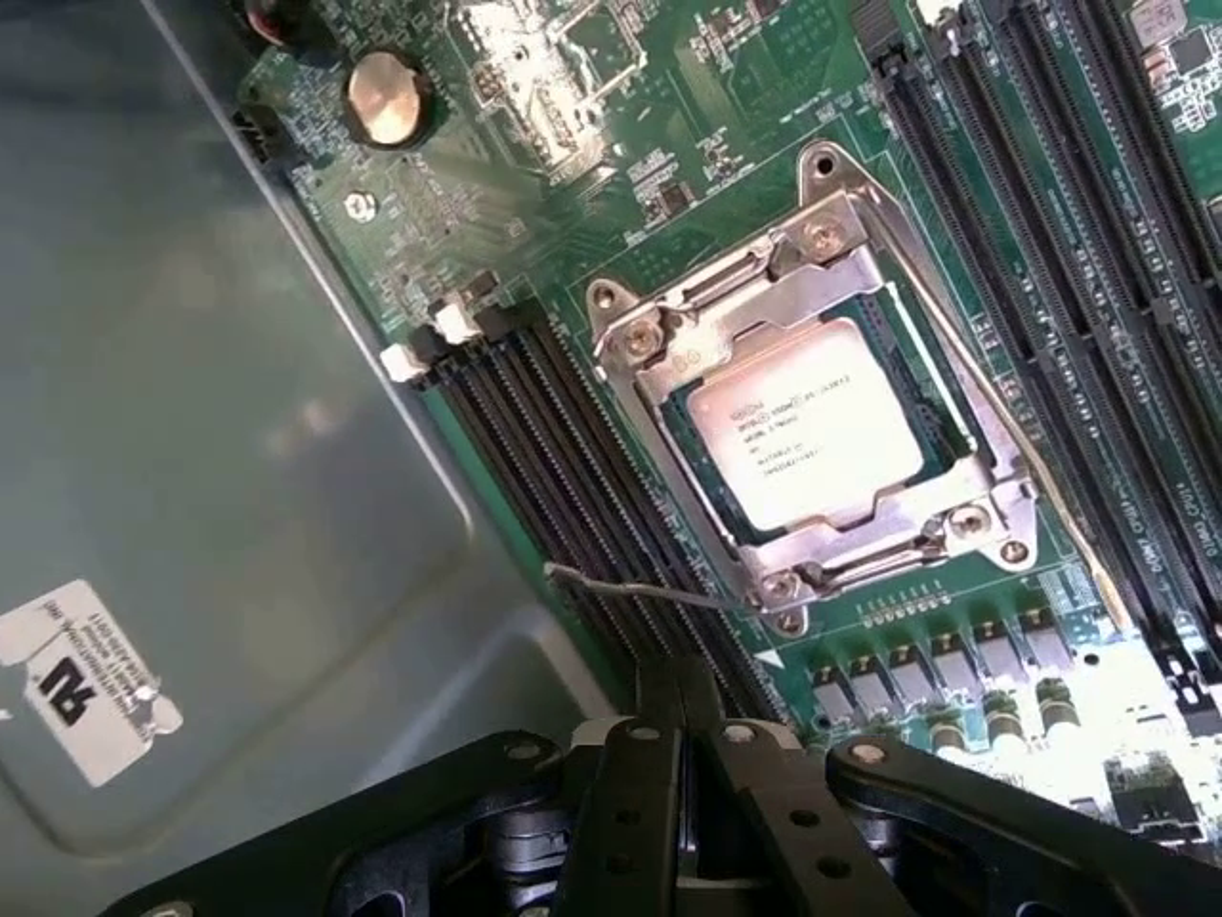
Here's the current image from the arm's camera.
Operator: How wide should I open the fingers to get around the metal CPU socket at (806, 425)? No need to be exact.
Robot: Around 42 mm.
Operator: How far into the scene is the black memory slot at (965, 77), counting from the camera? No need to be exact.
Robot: Around 134 mm.
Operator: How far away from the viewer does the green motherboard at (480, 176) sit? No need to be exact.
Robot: Around 179 mm.
